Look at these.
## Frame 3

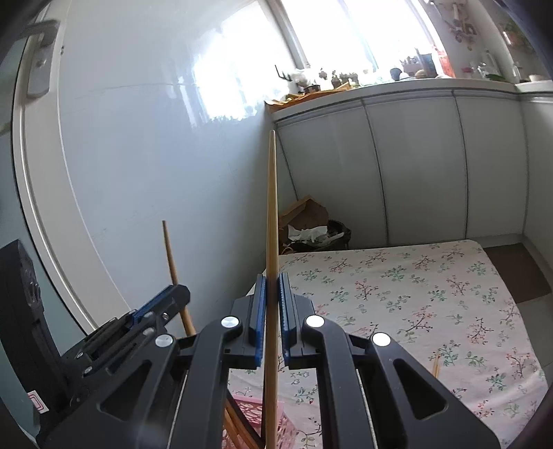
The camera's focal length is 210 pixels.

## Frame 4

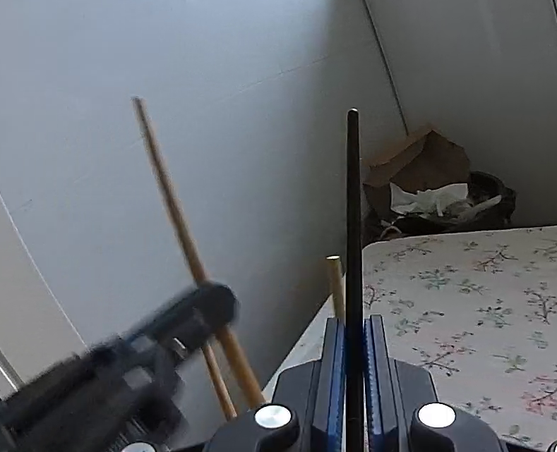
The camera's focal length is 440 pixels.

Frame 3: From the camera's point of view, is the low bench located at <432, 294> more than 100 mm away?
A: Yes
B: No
A: Yes
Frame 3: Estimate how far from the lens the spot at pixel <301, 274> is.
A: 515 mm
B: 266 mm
A: 515 mm
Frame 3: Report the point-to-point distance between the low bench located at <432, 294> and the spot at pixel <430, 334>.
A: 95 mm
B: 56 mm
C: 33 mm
A: 95 mm
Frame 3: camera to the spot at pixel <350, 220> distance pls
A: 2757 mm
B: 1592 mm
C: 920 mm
C: 920 mm
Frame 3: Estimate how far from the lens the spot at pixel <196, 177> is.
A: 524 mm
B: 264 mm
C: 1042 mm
A: 524 mm
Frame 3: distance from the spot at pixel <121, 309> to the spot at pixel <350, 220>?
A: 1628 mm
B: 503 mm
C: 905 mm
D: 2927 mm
C: 905 mm
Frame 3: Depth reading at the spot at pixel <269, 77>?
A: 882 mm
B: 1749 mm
A: 882 mm
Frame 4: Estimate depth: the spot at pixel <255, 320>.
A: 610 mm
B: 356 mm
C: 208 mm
A: 610 mm
